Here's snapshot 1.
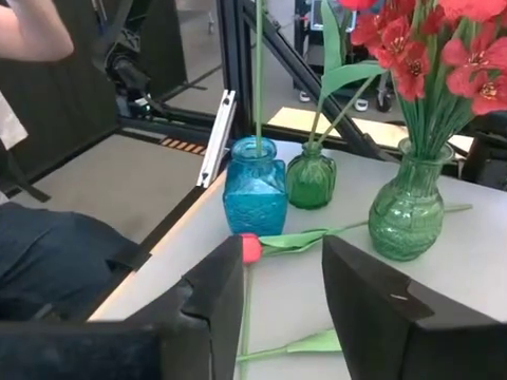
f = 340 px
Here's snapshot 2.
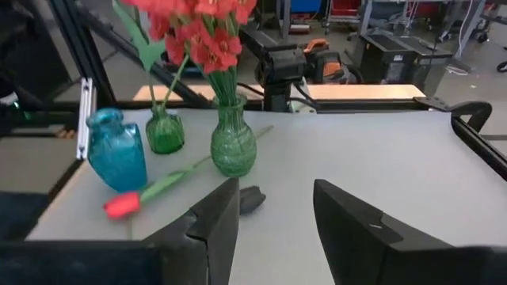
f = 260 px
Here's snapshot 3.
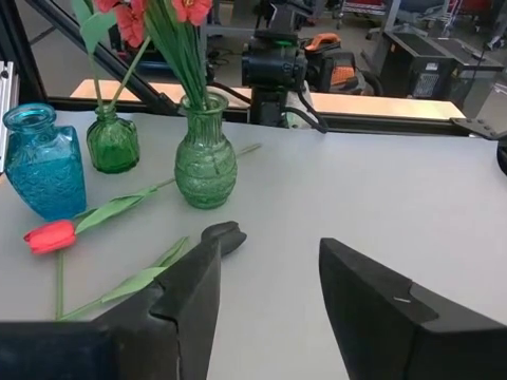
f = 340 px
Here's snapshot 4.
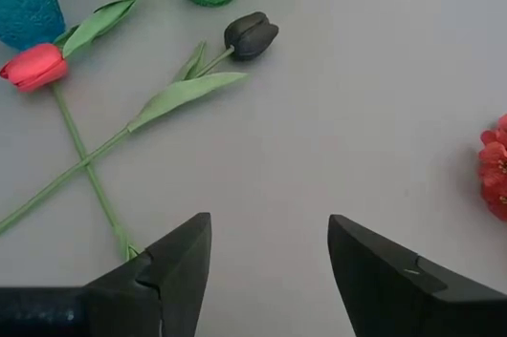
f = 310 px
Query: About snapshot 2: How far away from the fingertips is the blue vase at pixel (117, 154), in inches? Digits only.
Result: 12
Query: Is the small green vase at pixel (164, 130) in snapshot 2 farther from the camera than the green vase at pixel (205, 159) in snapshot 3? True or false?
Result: true
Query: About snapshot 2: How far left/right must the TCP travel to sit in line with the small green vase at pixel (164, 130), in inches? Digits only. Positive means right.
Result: -7
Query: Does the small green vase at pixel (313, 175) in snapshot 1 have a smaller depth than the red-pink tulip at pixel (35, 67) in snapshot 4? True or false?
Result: false
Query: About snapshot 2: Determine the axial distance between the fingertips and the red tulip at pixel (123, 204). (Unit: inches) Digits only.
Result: 8
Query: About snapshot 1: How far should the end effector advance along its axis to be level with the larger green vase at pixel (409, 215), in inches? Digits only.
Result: 8
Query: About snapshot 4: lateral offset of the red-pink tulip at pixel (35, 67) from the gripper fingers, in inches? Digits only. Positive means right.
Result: -7
